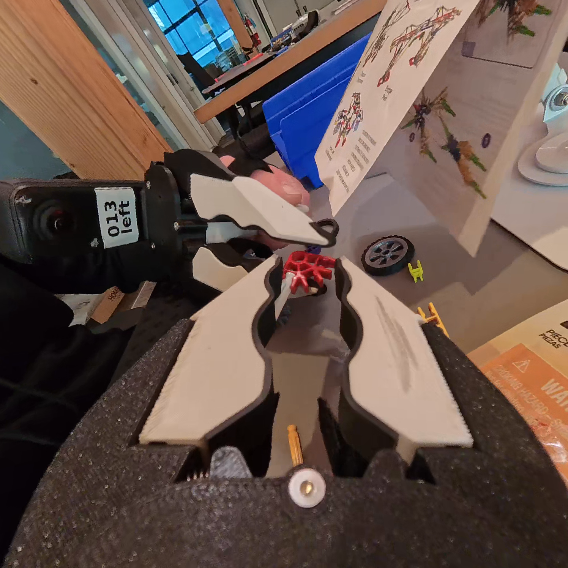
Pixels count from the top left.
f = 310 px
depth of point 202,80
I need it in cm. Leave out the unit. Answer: 250.7
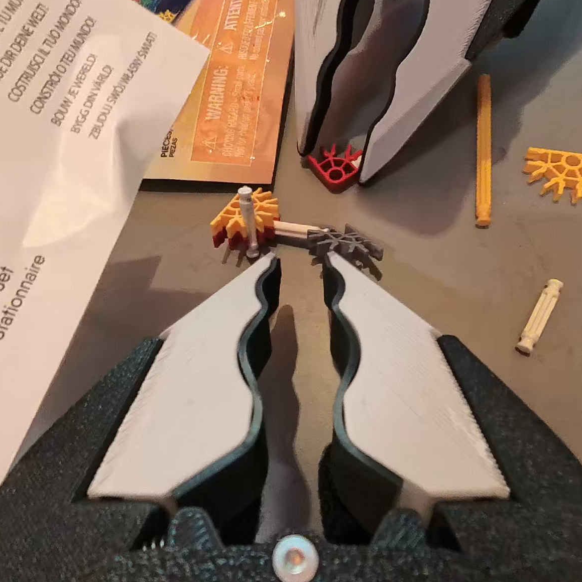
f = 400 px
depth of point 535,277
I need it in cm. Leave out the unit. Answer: 17.0
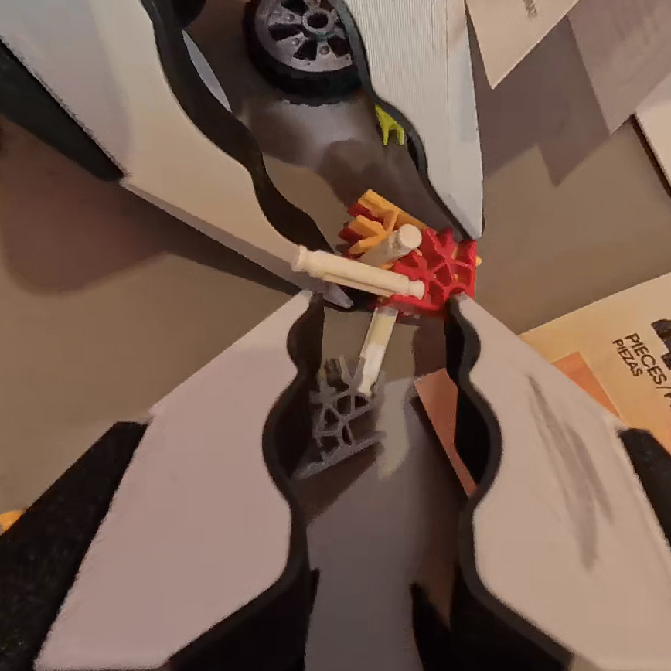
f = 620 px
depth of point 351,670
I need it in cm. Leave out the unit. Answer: 14.2
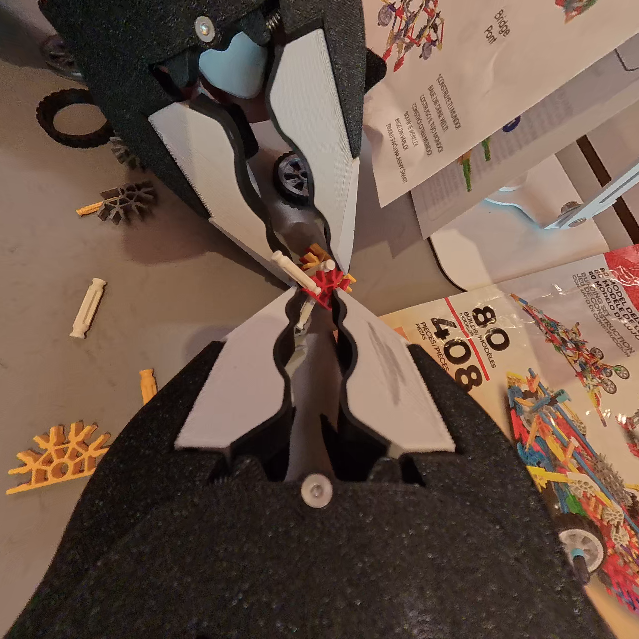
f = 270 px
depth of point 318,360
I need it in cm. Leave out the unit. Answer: 16.2
